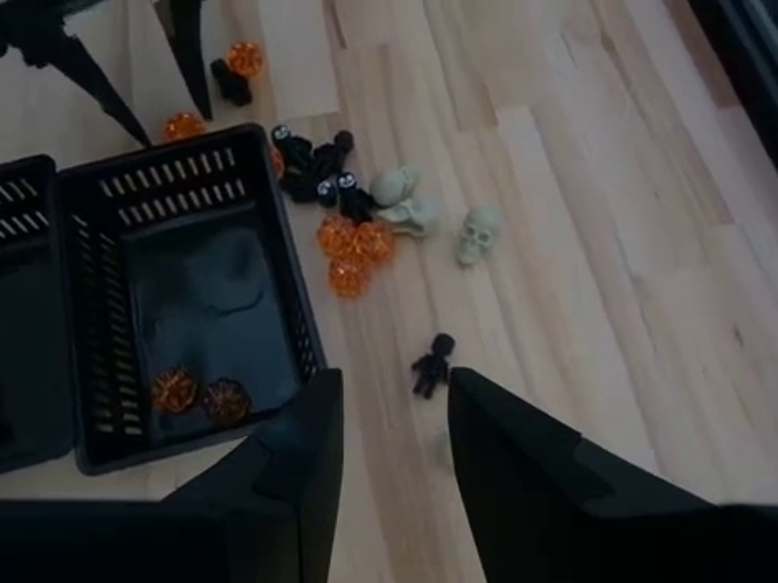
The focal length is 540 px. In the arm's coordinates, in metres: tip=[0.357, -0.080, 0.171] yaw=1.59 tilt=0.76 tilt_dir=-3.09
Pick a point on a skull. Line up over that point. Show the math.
Skull: at (478, 236)
Where the gripper would land: (371, 475)
Offset right in the picture ≈ 0.062 m
Offset up in the picture ≈ 0.127 m
Picture right, in the arm's axes = (cos(yaw), sin(yaw)) = (cos(1.59), sin(1.59)) = (-0.019, 1.000)
Picture up, in the arm's axes = (-sin(yaw), cos(yaw)) = (-1.000, -0.019)
Move = offset right × picture right + offset up × picture up = 0.062 × (-0.019, 1.000) + 0.127 × (-1.000, -0.019) = (-0.128, 0.060) m
New position = tip + move = (0.357, -0.080) + (-0.128, 0.060) = (0.229, -0.020) m
Length of the move = √((-0.128)² + 0.060²) = 0.141 m
Lined up already (within 0.02 m)? 0.141 ≥ 0.02, so no
